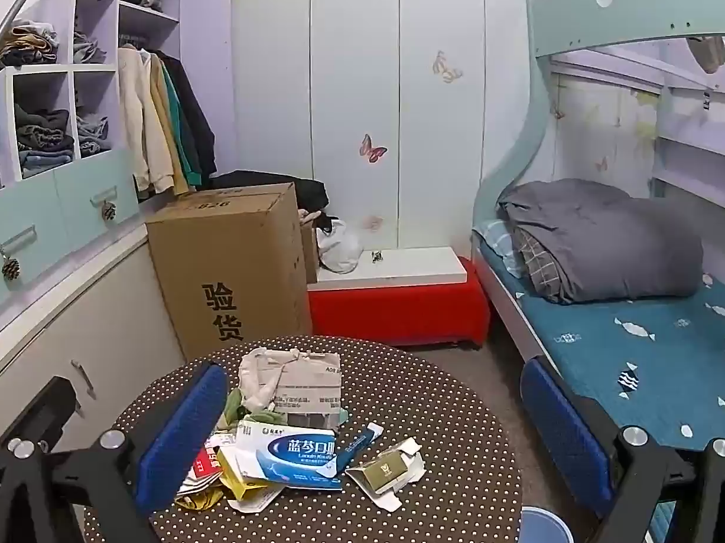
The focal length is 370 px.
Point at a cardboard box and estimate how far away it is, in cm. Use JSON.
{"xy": [311, 255], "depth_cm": 149.9}
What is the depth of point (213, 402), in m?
0.097
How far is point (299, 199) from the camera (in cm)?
147.9
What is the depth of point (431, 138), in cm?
161.9
